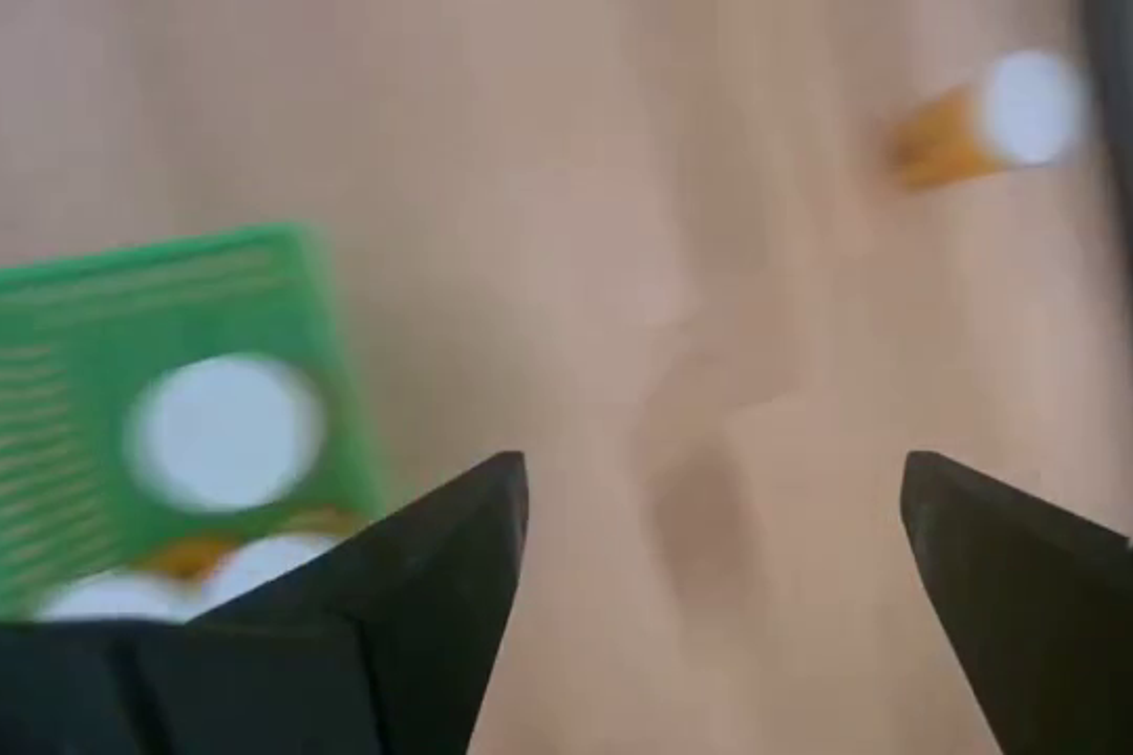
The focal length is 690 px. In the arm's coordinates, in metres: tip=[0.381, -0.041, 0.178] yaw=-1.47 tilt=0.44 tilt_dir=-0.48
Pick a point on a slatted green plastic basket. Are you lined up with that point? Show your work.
Slatted green plastic basket: at (89, 324)
Going straight down, the gripper lands at: (553, 425)
Gap right in the image: about -0.168 m
Gap up in the image: about 0.038 m
Image right, in the arm's axes = (cos(yaw), sin(yaw)) = (cos(-1.47), sin(-1.47)) = (0.101, -0.995)
Image up, in the arm's axes = (-sin(yaw), cos(yaw)) = (0.995, 0.101)
Move = gap right * image right + gap up * image up = -0.168 * (0.101, -0.995) + 0.038 * (0.995, 0.101) = (0.021, 0.171) m
Goal = tip + move = (0.381, -0.041) + (0.021, 0.171) = (0.402, 0.130) m
Distance to move = sqrt(0.021^2 + 0.171^2) = 0.172 m
Lined up (within 0.02 m)? 0.172 >= 0.02, so no
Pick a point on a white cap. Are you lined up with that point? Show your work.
White cap: at (1031, 97)
Going straight down, the gripper lands at: (553, 425)
Gap right in the image: about 0.179 m
Gap up in the image: about 0.133 m
Image right, in the arm's axes = (cos(yaw), sin(yaw)) = (cos(-1.47), sin(-1.47)) = (0.101, -0.995)
Image up, in the arm's axes = (-sin(yaw), cos(yaw)) = (0.995, 0.101)
Move = gap right * image right + gap up * image up = 0.179 * (0.101, -0.995) + 0.133 * (0.995, 0.101) = (0.150, -0.165) m
Goal = tip + move = (0.381, -0.041) + (0.150, -0.165) = (0.531, -0.206) m
Distance to move = sqrt(0.150^2 + (-0.165)^2) = 0.223 m
Lined up (within 0.02 m)? 0.223 >= 0.02, so no
